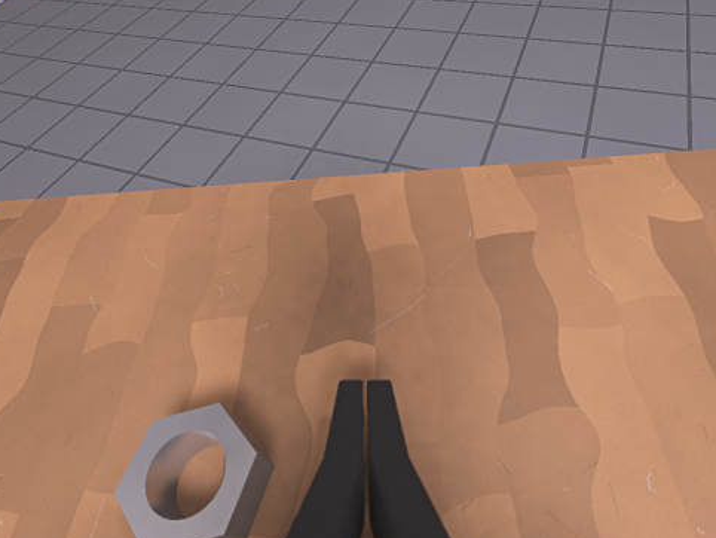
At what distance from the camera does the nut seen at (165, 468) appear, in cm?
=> ~11.6 centimetres
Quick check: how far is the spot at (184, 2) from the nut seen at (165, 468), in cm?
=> ~34.6 centimetres
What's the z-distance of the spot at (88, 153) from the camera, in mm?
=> ~226 millimetres
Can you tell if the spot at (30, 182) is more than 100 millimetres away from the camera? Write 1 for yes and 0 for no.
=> 1
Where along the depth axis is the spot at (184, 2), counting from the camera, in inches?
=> ~12.9 inches
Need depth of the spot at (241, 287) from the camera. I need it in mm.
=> ~160 millimetres
